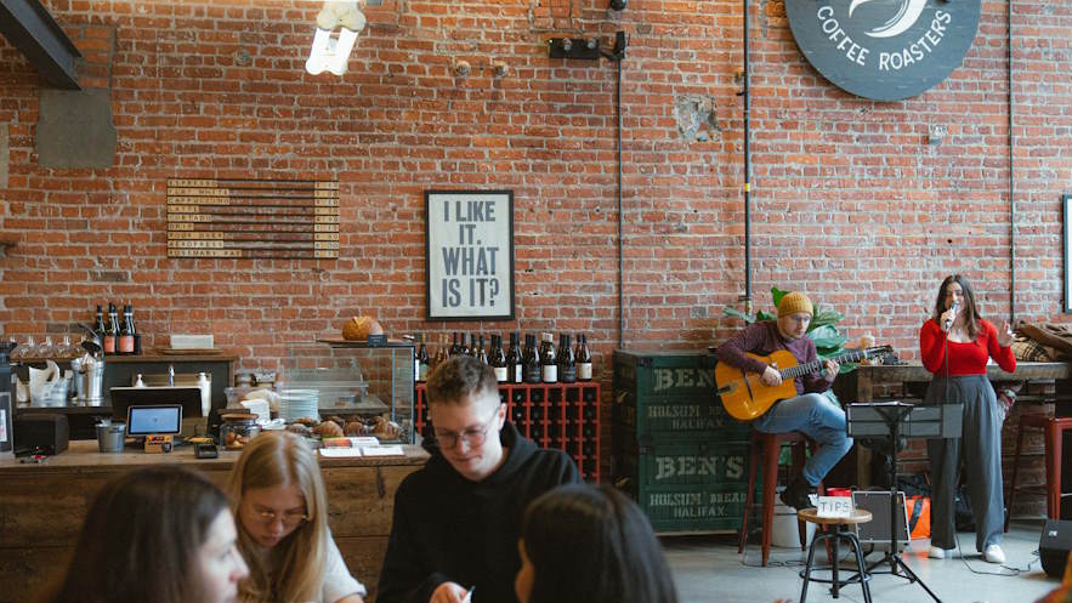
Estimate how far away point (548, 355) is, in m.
7.58
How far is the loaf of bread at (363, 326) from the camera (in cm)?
659.4
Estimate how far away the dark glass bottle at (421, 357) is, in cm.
743.0
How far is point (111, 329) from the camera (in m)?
7.07
